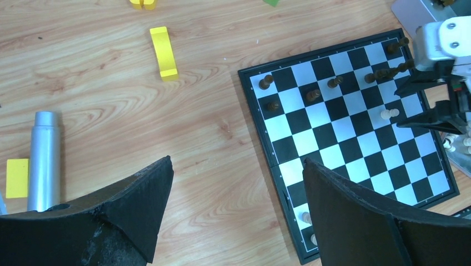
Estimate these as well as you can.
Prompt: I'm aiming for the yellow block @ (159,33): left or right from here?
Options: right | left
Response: left

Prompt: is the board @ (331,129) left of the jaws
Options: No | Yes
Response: No

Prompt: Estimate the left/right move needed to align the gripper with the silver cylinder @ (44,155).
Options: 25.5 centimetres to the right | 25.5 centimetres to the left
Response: 25.5 centimetres to the left

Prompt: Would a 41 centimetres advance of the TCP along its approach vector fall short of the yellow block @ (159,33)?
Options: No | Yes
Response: No

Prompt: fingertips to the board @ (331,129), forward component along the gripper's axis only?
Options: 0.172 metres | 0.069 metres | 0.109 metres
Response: 0.172 metres

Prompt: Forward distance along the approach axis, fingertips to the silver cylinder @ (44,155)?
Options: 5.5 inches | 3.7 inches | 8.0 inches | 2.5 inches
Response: 3.7 inches

